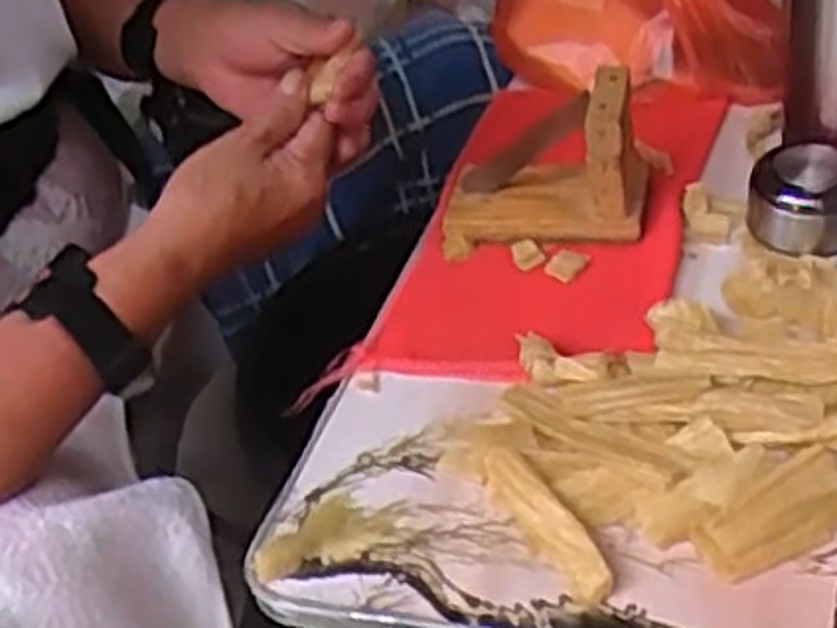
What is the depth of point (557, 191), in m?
0.613
